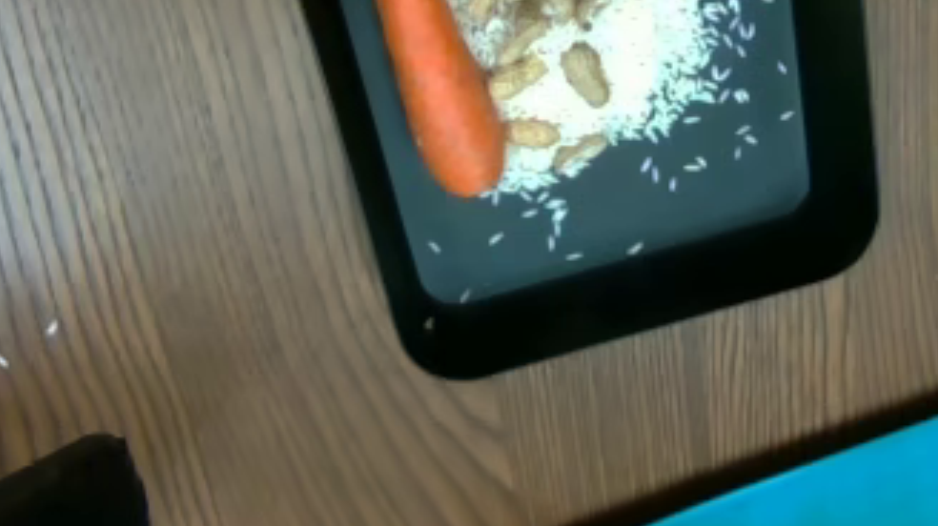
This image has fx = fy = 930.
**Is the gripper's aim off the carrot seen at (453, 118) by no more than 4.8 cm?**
no

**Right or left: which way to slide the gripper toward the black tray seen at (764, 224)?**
right

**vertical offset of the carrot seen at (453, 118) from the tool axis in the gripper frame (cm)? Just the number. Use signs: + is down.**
5.7

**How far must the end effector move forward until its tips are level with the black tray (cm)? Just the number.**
27.1

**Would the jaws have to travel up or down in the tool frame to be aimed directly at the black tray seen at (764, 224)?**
down

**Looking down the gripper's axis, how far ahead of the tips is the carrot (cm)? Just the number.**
22.7

